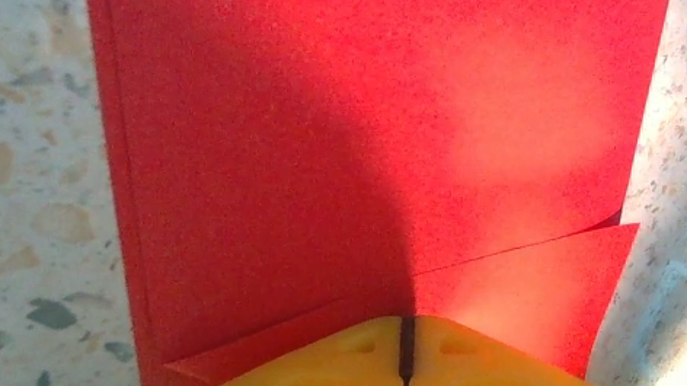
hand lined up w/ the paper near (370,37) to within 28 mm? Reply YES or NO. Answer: NO
